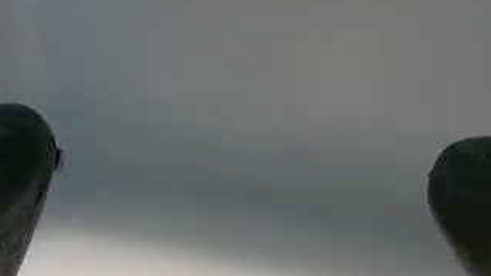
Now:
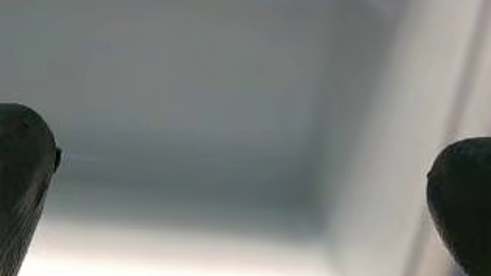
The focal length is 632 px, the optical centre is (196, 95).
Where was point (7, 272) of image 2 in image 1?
on the gripper
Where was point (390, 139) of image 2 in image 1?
out of view
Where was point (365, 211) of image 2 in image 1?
out of view
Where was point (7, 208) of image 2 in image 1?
on the gripper
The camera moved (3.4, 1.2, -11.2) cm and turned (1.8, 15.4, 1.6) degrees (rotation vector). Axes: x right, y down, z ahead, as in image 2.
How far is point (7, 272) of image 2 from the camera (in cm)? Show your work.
Match in image 1: it moves with the camera, so can't triangulate
Depth by eye ≈ 8.4 cm
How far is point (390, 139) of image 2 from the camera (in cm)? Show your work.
Match in image 1: out of view, so can't triangulate
Depth by eye ≈ 31.4 cm
